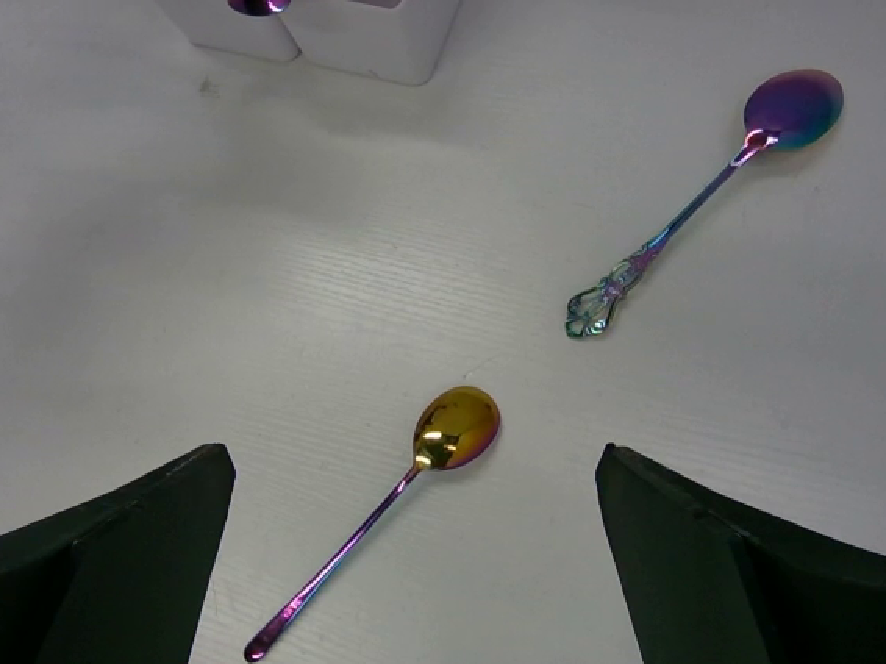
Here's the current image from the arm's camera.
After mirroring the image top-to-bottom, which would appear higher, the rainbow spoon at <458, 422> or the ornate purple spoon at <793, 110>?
the rainbow spoon
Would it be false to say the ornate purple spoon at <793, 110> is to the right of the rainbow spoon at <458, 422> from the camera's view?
no
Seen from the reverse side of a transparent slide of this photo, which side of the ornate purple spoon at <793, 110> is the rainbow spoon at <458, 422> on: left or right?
right
